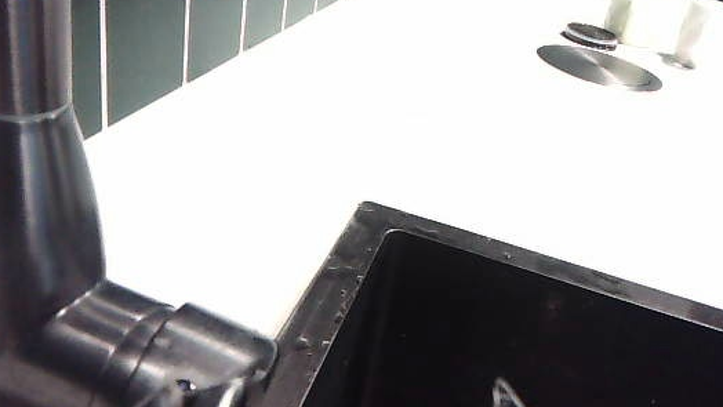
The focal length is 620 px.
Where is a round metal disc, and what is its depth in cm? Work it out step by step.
Location: (596, 66)
Edge pixels: (536, 52), (661, 83)
Apparent size = sqrt((661 - 536)^2 + (83 - 52)^2) = 129 px
Real size ≈ 16.5 cm
Distance = focal length * real size / apparent size = 620 * 16.5 / 129 = 79.3 cm
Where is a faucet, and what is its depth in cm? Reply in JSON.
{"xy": [66, 362], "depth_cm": 16.1}
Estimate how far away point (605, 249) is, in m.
0.43
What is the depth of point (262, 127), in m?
0.49
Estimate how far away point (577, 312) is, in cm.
38.5
